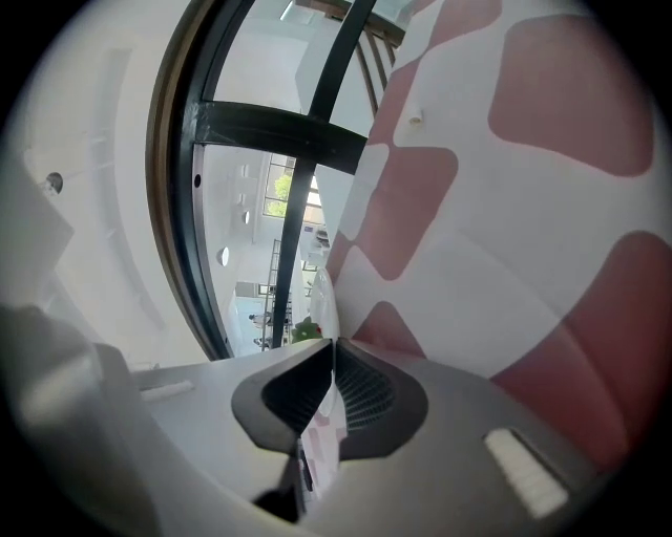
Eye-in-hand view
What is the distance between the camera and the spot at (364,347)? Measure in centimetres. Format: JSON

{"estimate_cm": 9.2}

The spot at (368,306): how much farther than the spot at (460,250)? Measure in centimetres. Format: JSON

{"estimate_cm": 6.0}

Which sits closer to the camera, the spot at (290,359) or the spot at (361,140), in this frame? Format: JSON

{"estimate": "spot at (290,359)"}

